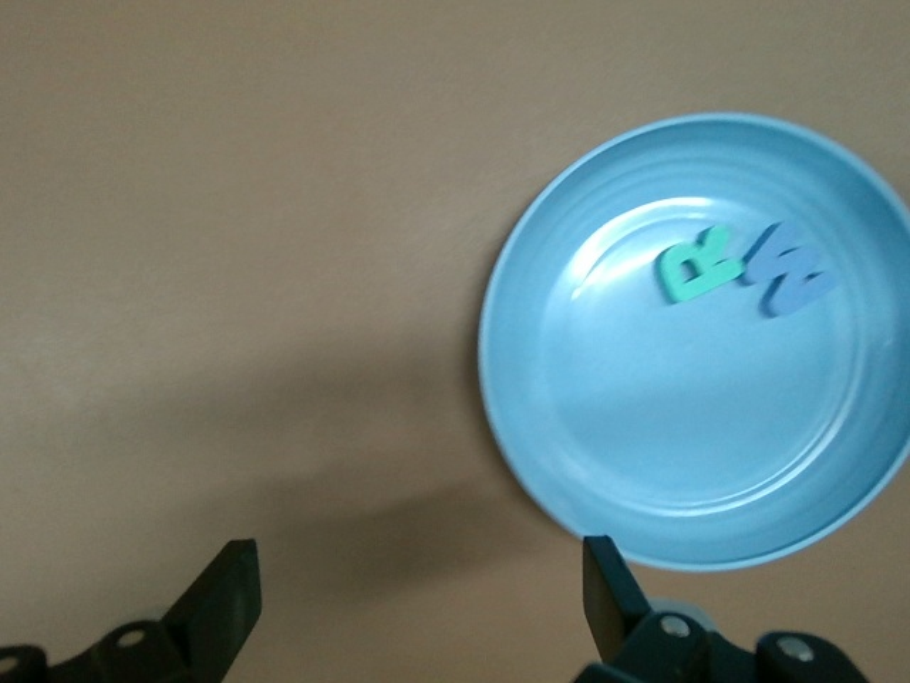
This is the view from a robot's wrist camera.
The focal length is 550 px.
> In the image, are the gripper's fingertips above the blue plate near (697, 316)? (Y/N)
N
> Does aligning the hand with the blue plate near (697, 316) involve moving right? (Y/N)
Y
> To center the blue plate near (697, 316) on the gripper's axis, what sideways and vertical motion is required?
12.2 cm to the right, 6.1 cm up
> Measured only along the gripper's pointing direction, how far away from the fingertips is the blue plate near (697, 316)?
9.5 cm
